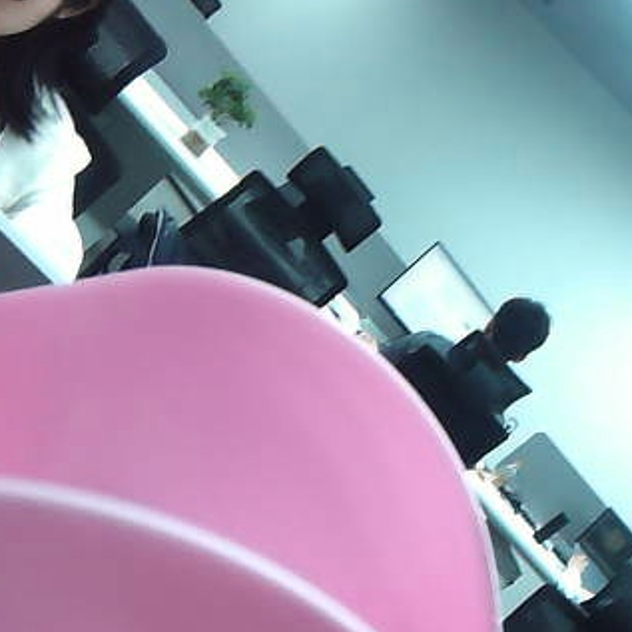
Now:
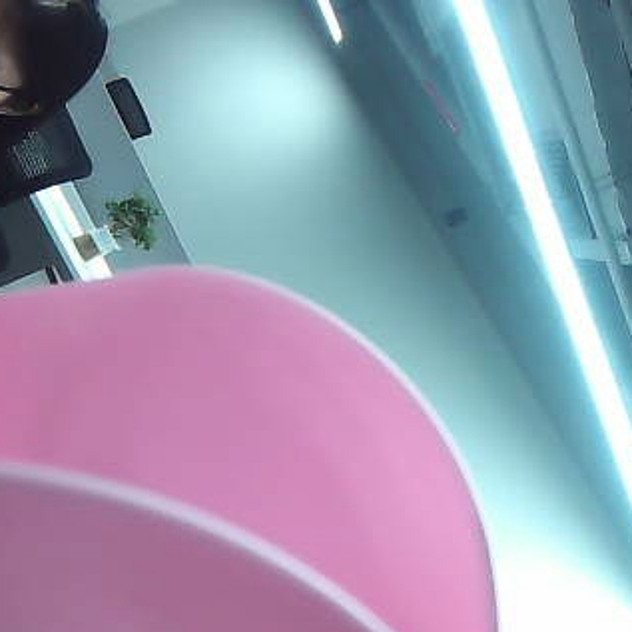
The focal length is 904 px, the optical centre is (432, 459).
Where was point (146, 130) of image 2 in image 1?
[216, 4]
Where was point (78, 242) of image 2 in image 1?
[186, 140]
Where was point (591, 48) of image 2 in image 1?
out of view
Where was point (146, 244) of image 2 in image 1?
[248, 123]
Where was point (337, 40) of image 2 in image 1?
out of view
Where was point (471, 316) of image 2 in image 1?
[591, 97]
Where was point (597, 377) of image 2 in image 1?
out of view
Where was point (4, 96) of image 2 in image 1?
out of view
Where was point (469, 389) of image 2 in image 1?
[606, 178]
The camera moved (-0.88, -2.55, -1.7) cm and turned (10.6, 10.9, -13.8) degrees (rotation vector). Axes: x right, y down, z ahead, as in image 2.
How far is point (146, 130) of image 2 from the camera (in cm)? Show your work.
Same point in image 1: (216, 4)
Lens distortion: small
With the camera's turn undone = (216, 4) rotated by (-10.6, -10.9, 13.8) degrees = (145, 123)
Disparity in y = 123 - 130 = -7 px, too small to triangulate
Estimated depth ≈ 396.0 cm
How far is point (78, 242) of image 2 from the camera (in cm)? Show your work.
Same point in image 1: (186, 140)
Lens distortion: small
With the camera's turn undone = (186, 140) rotated by (-10.6, -10.9, 13.8) degrees = (76, 234)
Disparity in y = 234 - 242 = -8 px, too small to triangulate
Estimated depth ≈ 315.3 cm
